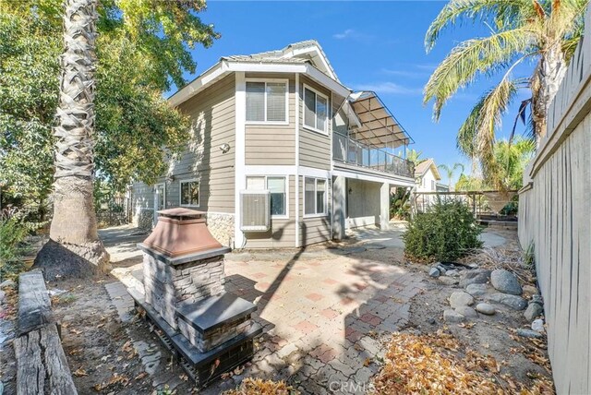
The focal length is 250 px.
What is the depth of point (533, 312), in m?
3.42
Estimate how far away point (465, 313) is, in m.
3.65
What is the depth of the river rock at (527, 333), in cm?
302.1
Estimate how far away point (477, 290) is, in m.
4.28
